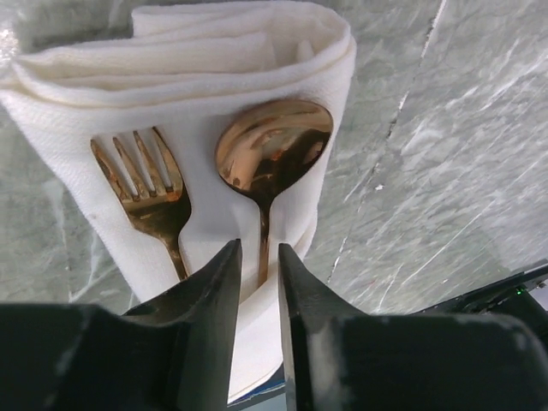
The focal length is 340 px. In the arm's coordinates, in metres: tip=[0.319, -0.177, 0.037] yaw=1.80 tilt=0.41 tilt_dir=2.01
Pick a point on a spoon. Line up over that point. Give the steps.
Spoon: at (278, 139)
Spot straight below the gripper: (255, 239)
Gap right in the picture ≈ 0.006 m
Gap up in the picture ≈ 0.058 m
Picture right, in the arm's axes = (cos(yaw), sin(yaw)) = (cos(1.80), sin(1.80)) = (-0.227, 0.974)
Picture up, in the arm's axes = (-sin(yaw), cos(yaw)) = (-0.974, -0.227)
Move = gap right × picture right + gap up × picture up = 0.006 × (-0.227, 0.974) + 0.058 × (-0.974, -0.227) = (-0.058, -0.007) m
New position = tip + move = (0.319, -0.177) + (-0.058, -0.007) = (0.261, -0.184) m
Distance to move = √((-0.058)² + (-0.007)²) = 0.058 m
Lined up before the move (within 0.02 m)? 0.058 ≥ 0.02, so no
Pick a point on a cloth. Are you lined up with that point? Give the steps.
Cloth: at (197, 64)
Spot straight below the gripper: (255, 239)
Gap right in the picture ≈ -0.015 m
Gap up in the picture ≈ 0.082 m
Picture right, in the arm's axes = (cos(yaw), sin(yaw)) = (cos(1.80), sin(1.80)) = (-0.227, 0.974)
Picture up, in the arm's axes = (-sin(yaw), cos(yaw)) = (-0.974, -0.227)
Move = gap right × picture right + gap up × picture up = -0.015 × (-0.227, 0.974) + 0.082 × (-0.974, -0.227) = (-0.076, -0.033) m
New position = tip + move = (0.319, -0.177) + (-0.076, -0.033) = (0.243, -0.210) m
Distance to move = √((-0.076)² + (-0.033)²) = 0.083 m
Lined up (within 0.02 m)? 0.083 ≥ 0.02, so no
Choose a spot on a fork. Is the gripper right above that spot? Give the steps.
Fork: at (158, 211)
Spot straight below the gripper: (255, 239)
Gap right in the picture ≈ -0.037 m
Gap up in the picture ≈ 0.028 m
Picture right, in the arm's axes = (cos(yaw), sin(yaw)) = (cos(1.80), sin(1.80)) = (-0.227, 0.974)
Picture up, in the arm's axes = (-sin(yaw), cos(yaw)) = (-0.974, -0.227)
Move = gap right × picture right + gap up × picture up = -0.037 × (-0.227, 0.974) + 0.028 × (-0.974, -0.227) = (-0.019, -0.042) m
New position = tip + move = (0.319, -0.177) + (-0.019, -0.042) = (0.300, -0.219) m
Distance to move = √((-0.019)² + (-0.042)²) = 0.046 m
Lined up (within 0.02 m)? 0.046 ≥ 0.02, so no
